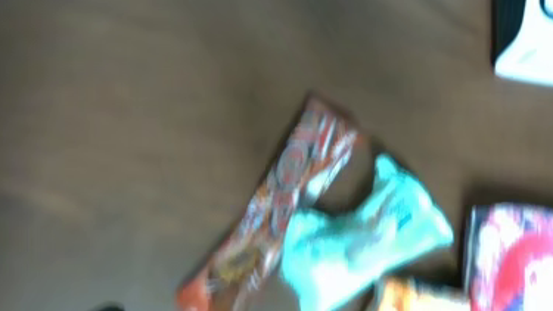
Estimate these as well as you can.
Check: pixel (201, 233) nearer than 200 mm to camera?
no
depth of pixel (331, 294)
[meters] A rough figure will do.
0.31 m
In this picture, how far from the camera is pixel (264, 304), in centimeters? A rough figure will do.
33 cm
